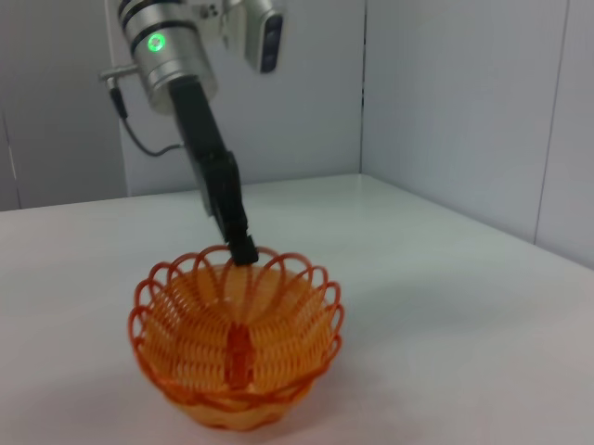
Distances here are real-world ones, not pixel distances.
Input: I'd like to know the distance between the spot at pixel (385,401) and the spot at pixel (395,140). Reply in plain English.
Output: It's about 58.7cm.
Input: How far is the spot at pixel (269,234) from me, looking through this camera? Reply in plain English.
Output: Close to 68.5cm.
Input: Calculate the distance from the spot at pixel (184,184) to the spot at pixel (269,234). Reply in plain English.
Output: It comes to 26.9cm.
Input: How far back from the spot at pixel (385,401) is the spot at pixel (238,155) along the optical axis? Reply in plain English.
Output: Looks like 54.6cm.
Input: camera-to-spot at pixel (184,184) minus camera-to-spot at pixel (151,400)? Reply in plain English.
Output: by 52.5cm
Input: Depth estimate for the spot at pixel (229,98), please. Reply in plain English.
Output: Close to 88.1cm.
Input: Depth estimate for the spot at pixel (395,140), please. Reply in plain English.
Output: I'd say 89.2cm.
